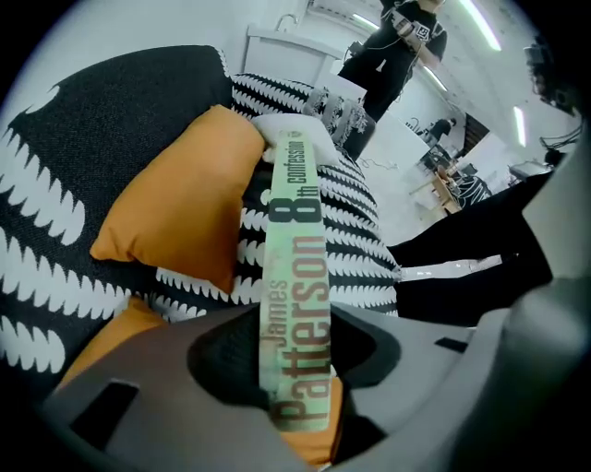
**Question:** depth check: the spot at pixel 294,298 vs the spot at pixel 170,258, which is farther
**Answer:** The spot at pixel 170,258, I'd say.

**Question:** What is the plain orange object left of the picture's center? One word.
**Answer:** Pillow

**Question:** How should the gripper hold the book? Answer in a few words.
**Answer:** Firmly, without bending its cover

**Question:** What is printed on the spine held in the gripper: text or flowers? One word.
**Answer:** Text

